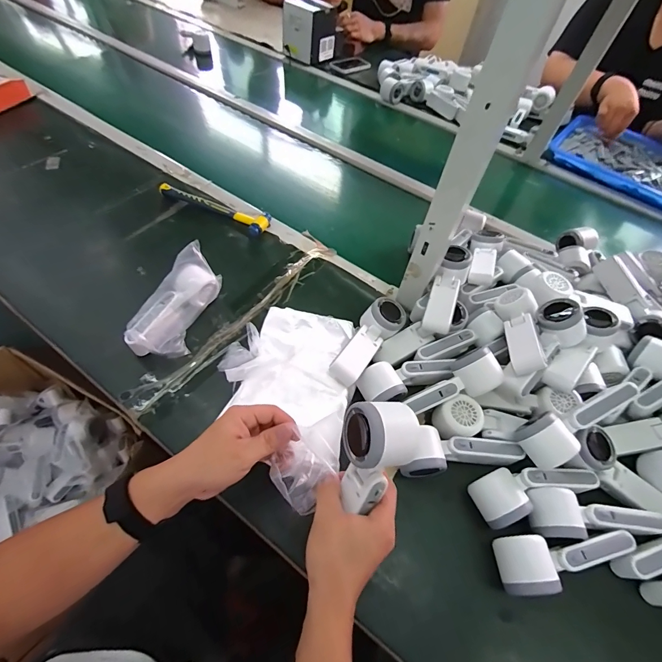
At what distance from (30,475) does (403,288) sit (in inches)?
34.77

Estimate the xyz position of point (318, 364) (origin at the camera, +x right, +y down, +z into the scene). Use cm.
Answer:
(-1.8, 4.7, 50.3)

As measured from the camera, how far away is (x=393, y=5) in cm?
138.3

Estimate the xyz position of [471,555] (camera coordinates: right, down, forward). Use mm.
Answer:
(168, 269, 425)

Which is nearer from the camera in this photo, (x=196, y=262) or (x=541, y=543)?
(x=541, y=543)

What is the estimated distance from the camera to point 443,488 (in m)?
0.464

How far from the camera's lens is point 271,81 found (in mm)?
1853

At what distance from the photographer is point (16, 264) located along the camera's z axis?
65.8 cm

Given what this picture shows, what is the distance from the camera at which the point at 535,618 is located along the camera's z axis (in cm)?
39.8

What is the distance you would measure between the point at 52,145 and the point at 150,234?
1.252 feet

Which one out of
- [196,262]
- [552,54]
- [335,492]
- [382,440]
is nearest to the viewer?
[382,440]

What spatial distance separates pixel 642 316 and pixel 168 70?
140.7cm

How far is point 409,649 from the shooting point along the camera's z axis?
0.378m

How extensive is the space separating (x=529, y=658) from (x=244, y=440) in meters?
0.386

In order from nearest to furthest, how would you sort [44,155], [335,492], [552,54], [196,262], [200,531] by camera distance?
[335,492] → [196,262] → [200,531] → [44,155] → [552,54]

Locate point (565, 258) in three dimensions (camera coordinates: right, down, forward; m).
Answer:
(0.458, -0.141, 0.693)

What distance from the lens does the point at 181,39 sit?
1.561 metres

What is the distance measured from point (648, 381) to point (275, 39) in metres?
1.597

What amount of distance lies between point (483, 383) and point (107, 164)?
35.30 inches

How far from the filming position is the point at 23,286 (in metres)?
0.664

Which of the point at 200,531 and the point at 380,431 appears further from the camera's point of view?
the point at 200,531

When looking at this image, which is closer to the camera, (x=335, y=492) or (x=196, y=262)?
(x=335, y=492)

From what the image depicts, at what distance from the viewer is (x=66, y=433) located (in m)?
0.817
